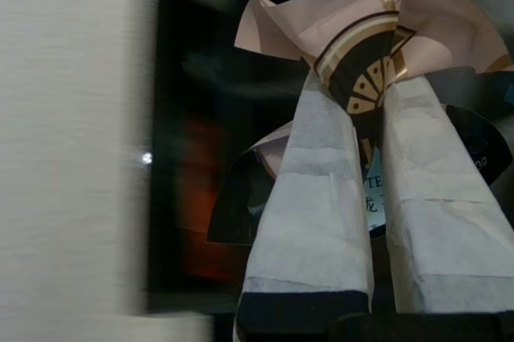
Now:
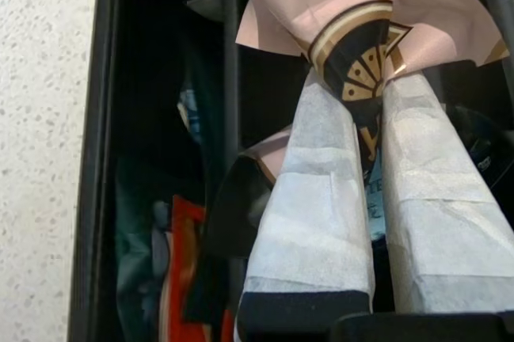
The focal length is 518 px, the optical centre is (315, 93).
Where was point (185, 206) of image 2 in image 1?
[197, 132]
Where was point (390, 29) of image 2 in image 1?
moved
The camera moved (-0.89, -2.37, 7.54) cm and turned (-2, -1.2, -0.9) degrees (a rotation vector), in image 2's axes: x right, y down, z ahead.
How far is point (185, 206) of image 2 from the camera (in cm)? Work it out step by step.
In image 1: (197, 132)
Lens distortion: small
With the camera's turn undone = (197, 132) rotated by (2, 1.2, 0.9) degrees = (208, 112)
Parallax in y = 112 - 206 = -94 px
Pixels from centre = 112 - 93 = 19 px
Depth = (focal length * move down - pixels from centre * move ahead) / parallax = (518 * (-2.37) - 19 * 7.54) / (-94) = (-1227.66 - 143.26) / (-94) = -1370.92 / (-94) = 14.6 cm
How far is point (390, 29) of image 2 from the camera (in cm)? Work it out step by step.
In image 1: it moved, so can't triangulate
Estimated depth ~ 11.7 cm
